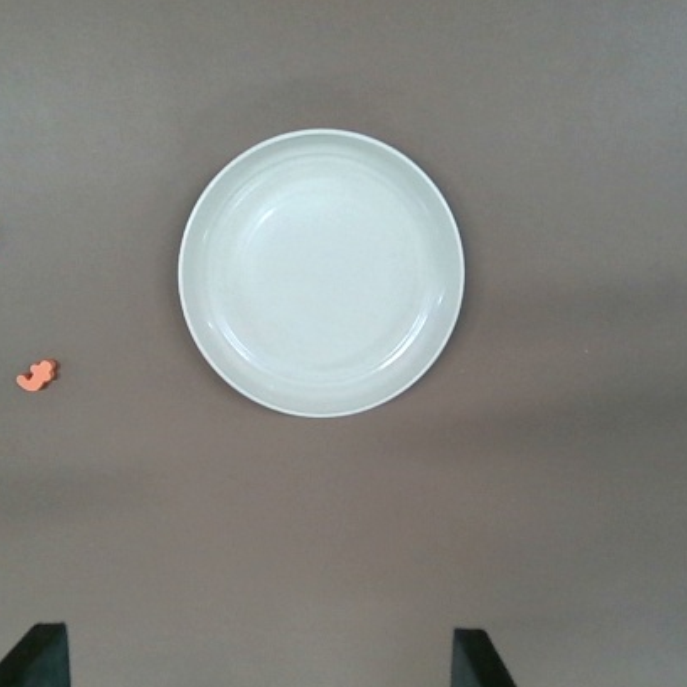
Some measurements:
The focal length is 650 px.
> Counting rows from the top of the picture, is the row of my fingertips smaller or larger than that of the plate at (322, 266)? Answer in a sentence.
The row number is larger for the fingertips.
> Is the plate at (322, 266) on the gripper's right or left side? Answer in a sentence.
The lateral correction needed for the plate is to the right.
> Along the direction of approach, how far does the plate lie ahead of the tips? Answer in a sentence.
The plate lies ahead of the gripper tips, along the gripper axis, by 320 millimeters.
